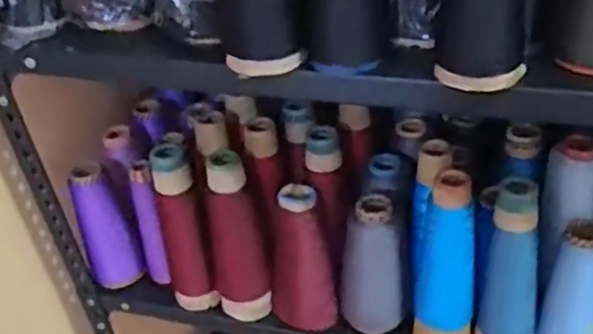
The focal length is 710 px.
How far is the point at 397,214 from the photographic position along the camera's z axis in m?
0.786

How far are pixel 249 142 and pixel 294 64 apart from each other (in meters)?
0.200

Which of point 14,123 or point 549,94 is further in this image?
point 14,123

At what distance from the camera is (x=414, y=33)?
0.612m

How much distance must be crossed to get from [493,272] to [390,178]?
15.9 cm

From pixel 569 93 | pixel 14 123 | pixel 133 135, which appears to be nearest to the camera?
pixel 569 93

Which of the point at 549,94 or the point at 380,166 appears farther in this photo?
the point at 380,166

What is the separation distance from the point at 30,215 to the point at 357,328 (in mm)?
430

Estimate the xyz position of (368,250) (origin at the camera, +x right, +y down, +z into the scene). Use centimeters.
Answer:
(8.0, 9.4, 78.8)

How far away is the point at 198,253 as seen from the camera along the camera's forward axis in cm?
86.6

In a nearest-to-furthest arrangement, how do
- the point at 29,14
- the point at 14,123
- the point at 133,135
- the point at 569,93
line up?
1. the point at 569,93
2. the point at 29,14
3. the point at 14,123
4. the point at 133,135

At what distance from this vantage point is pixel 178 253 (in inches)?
34.55

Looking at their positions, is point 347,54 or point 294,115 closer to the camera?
point 347,54

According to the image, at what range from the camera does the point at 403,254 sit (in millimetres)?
790

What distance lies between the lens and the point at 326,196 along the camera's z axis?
82.3 centimetres

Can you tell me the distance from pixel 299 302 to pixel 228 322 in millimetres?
114

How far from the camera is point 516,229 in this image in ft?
2.286

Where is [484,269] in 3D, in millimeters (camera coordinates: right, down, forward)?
(204, 112, 767)

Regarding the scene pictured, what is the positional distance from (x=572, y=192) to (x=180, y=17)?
1.431 ft

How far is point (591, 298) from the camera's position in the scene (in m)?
0.731

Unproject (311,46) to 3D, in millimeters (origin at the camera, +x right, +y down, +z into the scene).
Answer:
(13, -105, 622)

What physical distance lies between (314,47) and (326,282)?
323mm

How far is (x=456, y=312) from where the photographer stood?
78.1 centimetres
